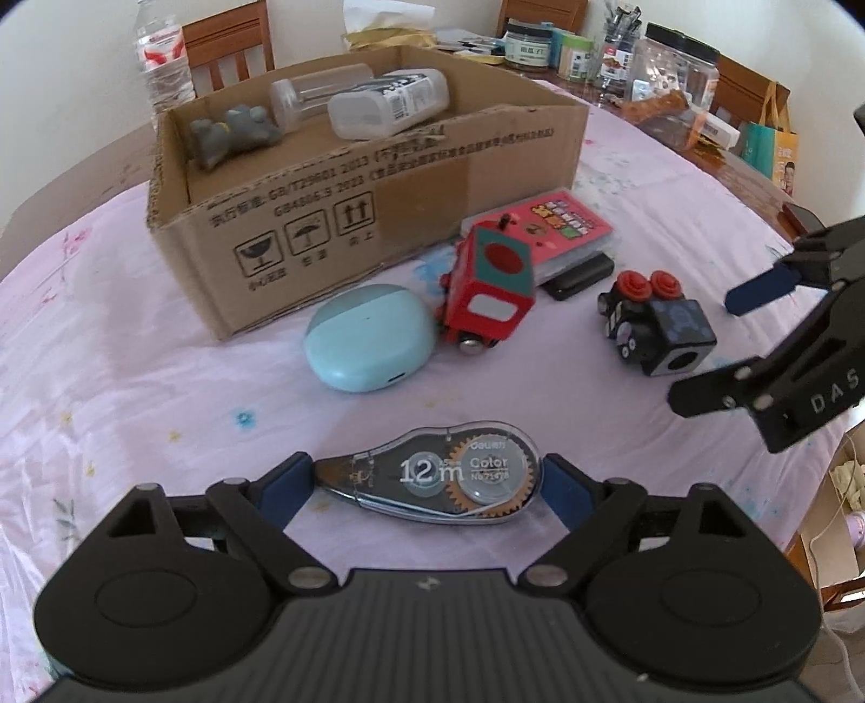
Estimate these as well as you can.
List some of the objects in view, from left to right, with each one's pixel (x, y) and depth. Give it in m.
- gray toy figure: [243, 128], 0.259 m
- cardboard box: [253, 240], 0.154 m
- clear plastic bottle: [294, 100], 0.274 m
- clear plastic bottle: [386, 105], 0.247 m
- red toy train car: [489, 289], 0.144 m
- clear plastic jar: [527, 46], 0.452 m
- red card box: [561, 232], 0.209 m
- clear plastic jar: [576, 57], 0.441 m
- clear plastic jar: [611, 68], 0.431 m
- black toy train: [651, 323], 0.170 m

